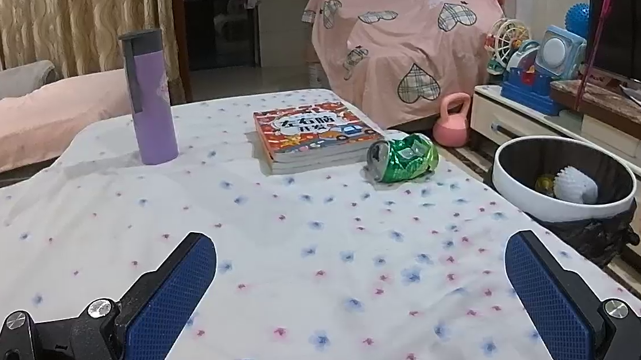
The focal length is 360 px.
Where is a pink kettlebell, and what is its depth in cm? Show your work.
Position in the image: (452, 126)
Edge pixels: (449, 147), (453, 93)
Span in pixels = sqrt((453 - 449)**2 + (147 - 93)**2) = 54 px
Real span ~ 25.9 cm
Distance = focal length * real span / span in pixels = 360 * 25.9 / 54 = 172.7 cm
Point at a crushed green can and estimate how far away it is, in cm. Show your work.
Position in the image: (403, 159)
Edge pixels: (366, 166), (437, 151)
Span in pixels = sqrt((437 - 366)**2 + (166 - 151)**2) = 73 px
Real span ~ 9.2 cm
Distance = focal length * real span / span in pixels = 360 * 9.2 / 73 = 45.4 cm
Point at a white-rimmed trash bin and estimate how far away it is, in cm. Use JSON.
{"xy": [564, 184], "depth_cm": 42.9}
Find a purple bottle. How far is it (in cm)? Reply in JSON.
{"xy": [149, 98], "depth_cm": 42.2}
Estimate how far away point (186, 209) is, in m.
0.360
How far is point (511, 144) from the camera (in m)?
0.465
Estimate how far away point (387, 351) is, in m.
0.207
